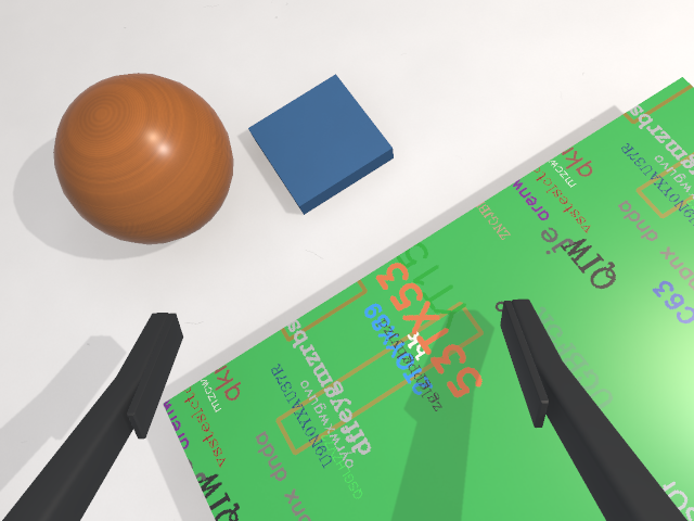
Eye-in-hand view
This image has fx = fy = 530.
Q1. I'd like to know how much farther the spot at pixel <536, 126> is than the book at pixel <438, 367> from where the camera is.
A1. 50 mm

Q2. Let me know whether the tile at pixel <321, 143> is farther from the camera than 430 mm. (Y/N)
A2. N

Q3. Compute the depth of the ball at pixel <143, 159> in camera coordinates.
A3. 182 mm

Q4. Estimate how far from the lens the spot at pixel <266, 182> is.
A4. 241 mm

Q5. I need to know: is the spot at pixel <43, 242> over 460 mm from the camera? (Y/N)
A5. N

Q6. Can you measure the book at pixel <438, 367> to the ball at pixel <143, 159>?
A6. 123 mm

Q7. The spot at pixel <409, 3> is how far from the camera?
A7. 261 mm

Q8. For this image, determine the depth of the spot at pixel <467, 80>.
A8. 243 mm

